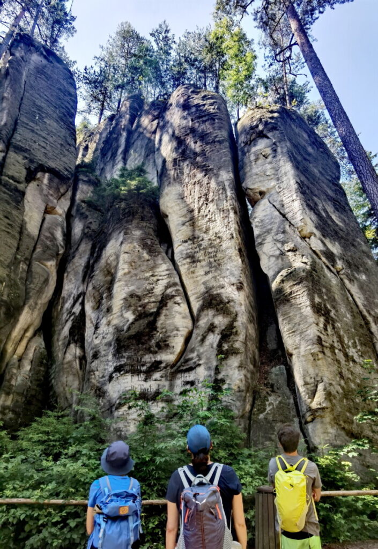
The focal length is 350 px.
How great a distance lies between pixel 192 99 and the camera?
15.3 metres

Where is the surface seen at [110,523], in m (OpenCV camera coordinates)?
(-0.65, 2.05, 2.88)

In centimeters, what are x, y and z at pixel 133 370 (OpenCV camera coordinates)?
(-139, 242, 881)

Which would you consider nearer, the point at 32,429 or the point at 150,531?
the point at 150,531

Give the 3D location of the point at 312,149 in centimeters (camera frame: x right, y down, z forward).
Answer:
(521, -525, 1474)

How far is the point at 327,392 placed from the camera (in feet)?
24.0

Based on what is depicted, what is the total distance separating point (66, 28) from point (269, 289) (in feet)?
78.6

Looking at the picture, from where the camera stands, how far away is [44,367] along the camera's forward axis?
10.9m

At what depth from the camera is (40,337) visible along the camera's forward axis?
11391 mm

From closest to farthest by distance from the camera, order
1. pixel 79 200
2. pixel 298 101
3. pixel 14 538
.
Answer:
pixel 14 538 → pixel 79 200 → pixel 298 101

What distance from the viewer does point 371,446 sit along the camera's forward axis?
6875 mm

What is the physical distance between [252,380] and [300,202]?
536cm

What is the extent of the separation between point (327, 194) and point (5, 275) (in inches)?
436

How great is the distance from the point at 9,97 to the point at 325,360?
612 inches

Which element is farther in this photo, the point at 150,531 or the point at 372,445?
the point at 372,445

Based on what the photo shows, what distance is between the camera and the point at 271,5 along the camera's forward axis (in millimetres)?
16609

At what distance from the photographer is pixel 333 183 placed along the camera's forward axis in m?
13.7

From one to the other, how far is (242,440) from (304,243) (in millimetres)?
5515

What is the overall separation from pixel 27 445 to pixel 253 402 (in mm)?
4996

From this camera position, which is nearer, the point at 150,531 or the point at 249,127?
the point at 150,531

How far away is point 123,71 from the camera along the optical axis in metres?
25.7

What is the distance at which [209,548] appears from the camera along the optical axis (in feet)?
8.13

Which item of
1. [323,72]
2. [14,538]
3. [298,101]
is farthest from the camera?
[298,101]
